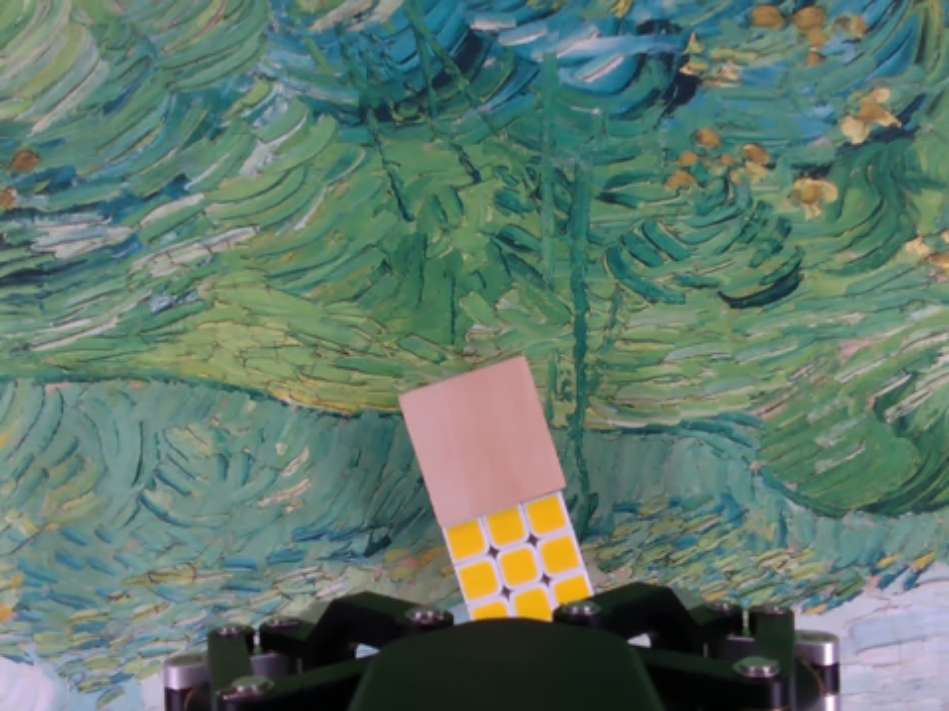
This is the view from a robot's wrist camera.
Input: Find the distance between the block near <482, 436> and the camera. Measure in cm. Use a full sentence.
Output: The distance between the lens and the block near <482, 436> is 39.1 cm.
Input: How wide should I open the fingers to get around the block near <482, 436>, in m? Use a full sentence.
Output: The width across the block near <482, 436> works out to 0.058 m.
